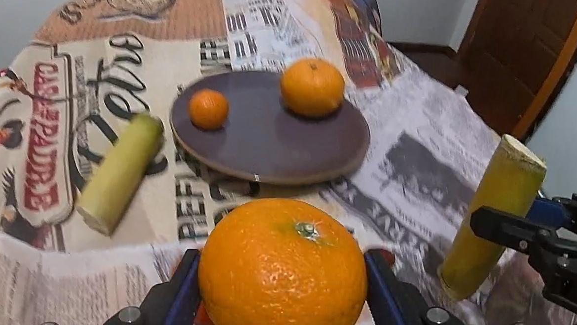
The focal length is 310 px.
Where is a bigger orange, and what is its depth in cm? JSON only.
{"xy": [312, 86], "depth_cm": 29.3}
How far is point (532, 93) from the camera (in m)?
1.393
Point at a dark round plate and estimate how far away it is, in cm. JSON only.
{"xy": [269, 149], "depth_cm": 27.6}
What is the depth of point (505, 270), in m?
0.225
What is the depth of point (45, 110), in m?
0.271
